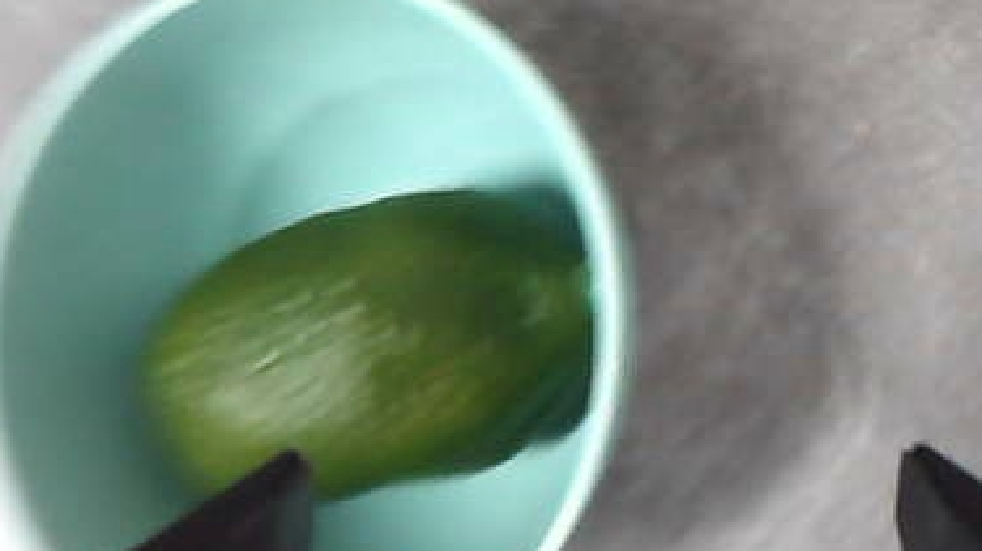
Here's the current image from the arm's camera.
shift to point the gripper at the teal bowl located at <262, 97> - 6.5 cm to the left, then 1.0 cm up
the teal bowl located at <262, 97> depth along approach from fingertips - 11.4 cm
